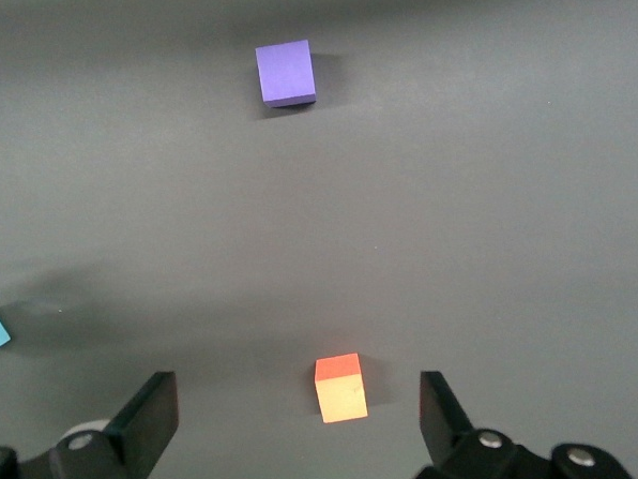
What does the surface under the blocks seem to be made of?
It looks like a smooth, matte grey sheet or board, though the exact material is hard to tell.
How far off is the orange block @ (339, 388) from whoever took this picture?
Approx. 53.7 cm
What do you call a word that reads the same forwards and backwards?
A palindrome
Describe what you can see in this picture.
A plain grey surface has a purple block near the top and an orange block near the bottom, with a bit of something light blue at the left edge. Two black gripper fingers reach in from the bottom corners. Soft shadows fall across the surface.
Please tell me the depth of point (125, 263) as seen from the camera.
Approx. 57.6 cm
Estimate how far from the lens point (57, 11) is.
Approx. 51.7 cm
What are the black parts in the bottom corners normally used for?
Gripping and picking up objects
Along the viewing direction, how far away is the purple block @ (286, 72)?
Approx. 47.4 cm
